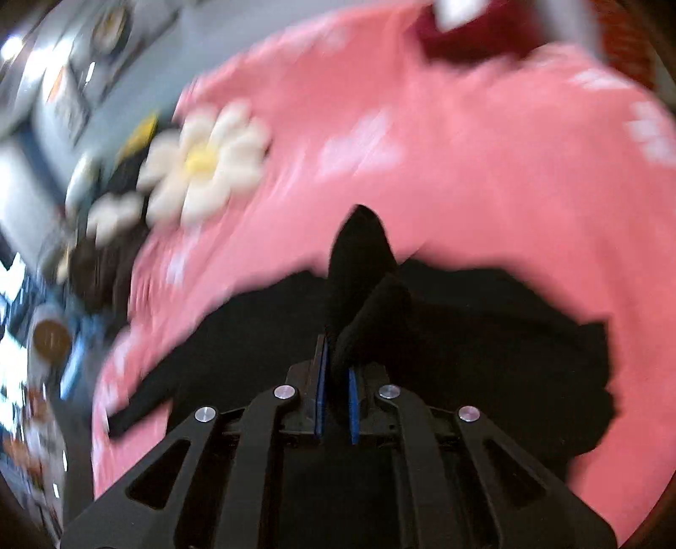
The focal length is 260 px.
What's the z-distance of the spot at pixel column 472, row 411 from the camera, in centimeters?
6.2 centimeters.
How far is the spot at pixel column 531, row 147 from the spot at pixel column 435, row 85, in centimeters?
37.9 centimeters.
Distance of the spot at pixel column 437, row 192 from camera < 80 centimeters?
Yes.
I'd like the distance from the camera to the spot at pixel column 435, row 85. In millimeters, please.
529 millimeters.
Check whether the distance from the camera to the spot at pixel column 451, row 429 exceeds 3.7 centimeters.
Yes.
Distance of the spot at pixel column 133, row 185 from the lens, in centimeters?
64.6 centimeters.
